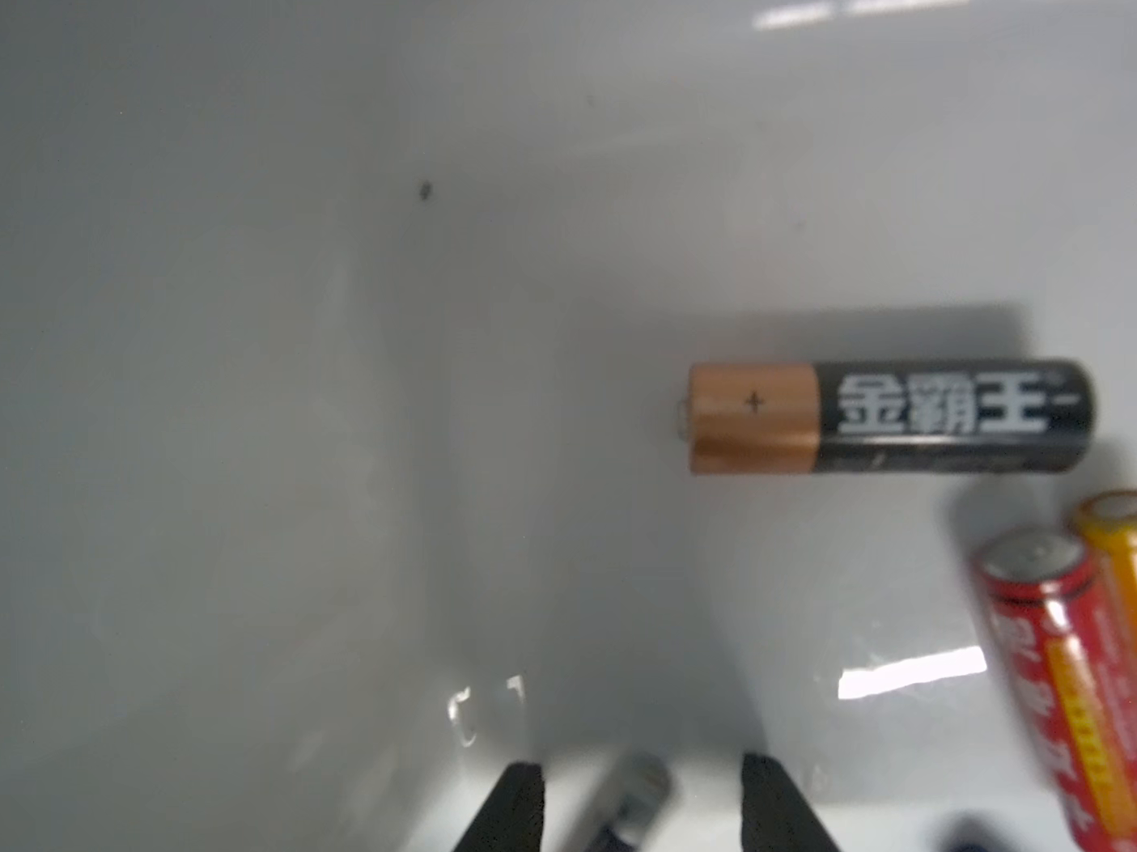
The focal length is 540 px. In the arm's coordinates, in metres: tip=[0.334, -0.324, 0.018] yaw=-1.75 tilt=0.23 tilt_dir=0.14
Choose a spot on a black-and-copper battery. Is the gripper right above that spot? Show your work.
Black-and-copper battery: pixel (978, 413)
Spot straight below the gripper: (642, 766)
Error right in the picture ≈ 0.041 m
Error up in the picture ≈ 0.061 m
Picture right, in the arm's axes = (cos(yaw), sin(yaw)) = (cos(-1.75), sin(-1.75)) = (-0.178, -0.984)
Picture up, in the arm's axes = (-sin(yaw), cos(yaw)) = (0.984, -0.178)
Move = error right × picture right + error up × picture up = 0.041 × (-0.178, -0.984) + 0.061 × (0.984, -0.178) = (0.053, -0.051) m
Target = tip + move = (0.334, -0.324) + (0.053, -0.051) = (0.387, -0.375) m
Length of the move = √(0.053² + (-0.051)²) = 0.074 m
Lined up (within 0.02 m)? 0.074 ≥ 0.02, so no
